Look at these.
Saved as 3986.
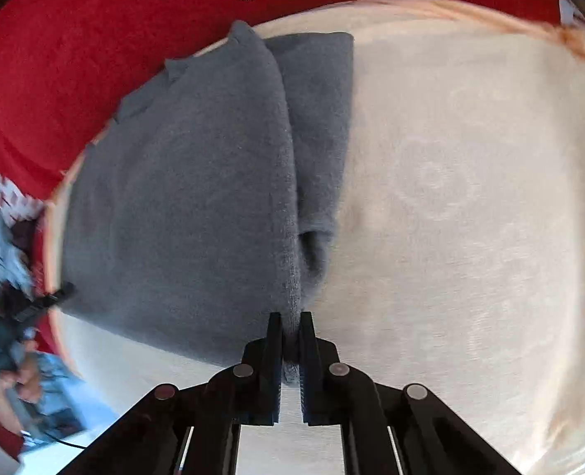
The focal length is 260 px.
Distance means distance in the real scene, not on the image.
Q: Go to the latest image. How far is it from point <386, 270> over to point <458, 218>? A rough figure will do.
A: 2 inches or so.
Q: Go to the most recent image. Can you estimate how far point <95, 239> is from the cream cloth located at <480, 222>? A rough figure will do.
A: Around 14 inches.
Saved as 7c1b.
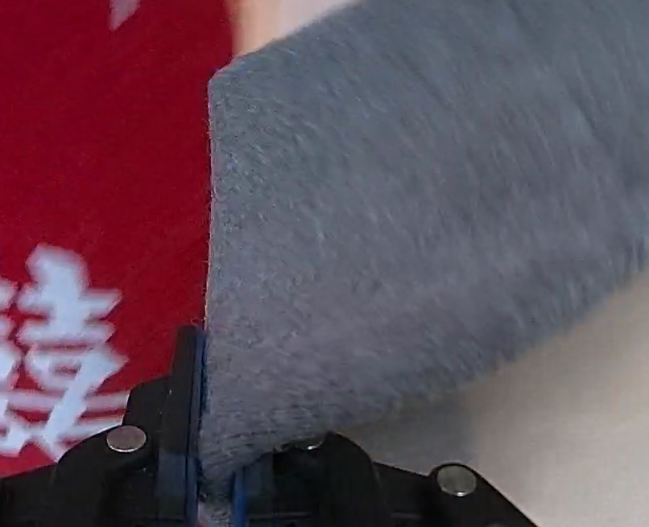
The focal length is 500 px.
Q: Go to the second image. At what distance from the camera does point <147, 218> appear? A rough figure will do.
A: Somewhere near 11 inches.
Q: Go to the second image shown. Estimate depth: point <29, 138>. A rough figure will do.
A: I'd estimate 9 inches.
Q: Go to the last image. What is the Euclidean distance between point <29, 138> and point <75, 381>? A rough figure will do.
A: That's roughly 7 inches.
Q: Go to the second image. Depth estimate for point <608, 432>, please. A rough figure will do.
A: About 5 inches.
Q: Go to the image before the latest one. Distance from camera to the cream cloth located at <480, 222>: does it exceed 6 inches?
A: no
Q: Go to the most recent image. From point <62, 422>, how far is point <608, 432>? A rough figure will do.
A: Somewhere around 14 inches.
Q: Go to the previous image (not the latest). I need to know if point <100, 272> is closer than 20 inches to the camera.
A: yes
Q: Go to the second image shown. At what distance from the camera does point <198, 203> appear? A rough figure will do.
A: 11 inches.
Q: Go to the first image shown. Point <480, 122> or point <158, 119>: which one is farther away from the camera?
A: Point <158, 119> is farther.
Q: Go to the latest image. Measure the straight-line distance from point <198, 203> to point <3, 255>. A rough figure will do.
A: Roughly 5 inches in a straight line.
